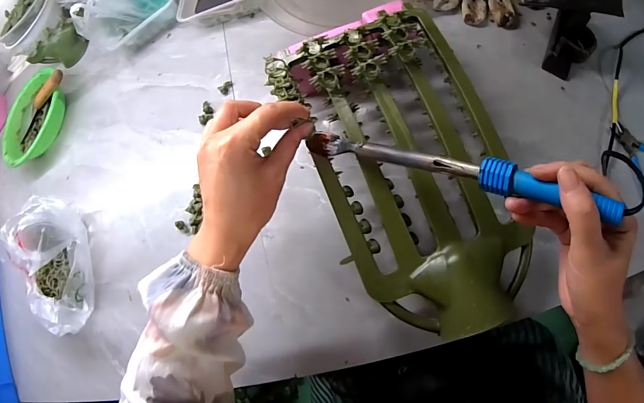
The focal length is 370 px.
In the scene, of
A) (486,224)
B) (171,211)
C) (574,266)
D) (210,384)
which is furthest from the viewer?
(171,211)

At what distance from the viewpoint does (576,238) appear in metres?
0.196

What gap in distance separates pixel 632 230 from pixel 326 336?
32.3 cm

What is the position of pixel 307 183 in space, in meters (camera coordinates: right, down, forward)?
(-0.017, -0.022, 0.431)

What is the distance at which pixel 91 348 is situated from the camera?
1.492 ft

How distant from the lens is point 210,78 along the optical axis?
1.638 ft

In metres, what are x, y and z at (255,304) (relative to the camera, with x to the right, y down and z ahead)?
(-0.077, 0.118, 0.409)

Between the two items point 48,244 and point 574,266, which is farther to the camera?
point 48,244

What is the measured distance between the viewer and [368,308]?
0.386m

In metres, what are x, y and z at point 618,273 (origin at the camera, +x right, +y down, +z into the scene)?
(0.204, 0.043, 0.188)

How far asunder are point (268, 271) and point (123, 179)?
28.5cm

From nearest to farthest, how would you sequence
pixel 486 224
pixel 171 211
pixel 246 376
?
pixel 486 224 → pixel 246 376 → pixel 171 211

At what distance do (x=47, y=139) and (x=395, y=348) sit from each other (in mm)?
670

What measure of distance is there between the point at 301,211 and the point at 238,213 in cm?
15.0

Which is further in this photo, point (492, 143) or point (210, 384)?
point (492, 143)

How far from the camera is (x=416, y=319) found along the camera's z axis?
0.328 m

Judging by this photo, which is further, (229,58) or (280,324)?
(229,58)

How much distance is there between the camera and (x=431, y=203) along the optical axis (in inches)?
13.07

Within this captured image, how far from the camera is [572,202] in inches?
7.60

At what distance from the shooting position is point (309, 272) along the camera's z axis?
40.4 cm

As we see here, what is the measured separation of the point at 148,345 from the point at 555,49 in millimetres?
545

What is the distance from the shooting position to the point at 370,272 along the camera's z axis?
33.5 cm

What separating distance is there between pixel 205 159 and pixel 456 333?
262 millimetres
